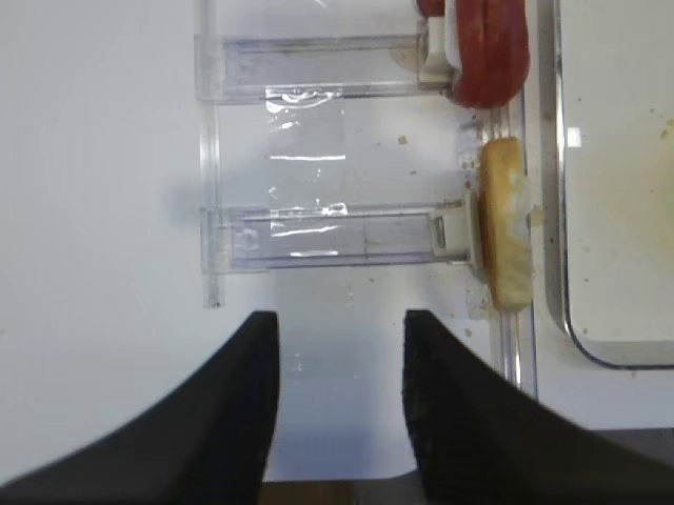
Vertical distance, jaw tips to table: 18.0cm
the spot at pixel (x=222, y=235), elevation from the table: 0.0cm
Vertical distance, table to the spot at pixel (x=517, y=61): 5.3cm
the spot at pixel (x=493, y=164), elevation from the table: 7.8cm
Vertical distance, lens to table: 30.2cm
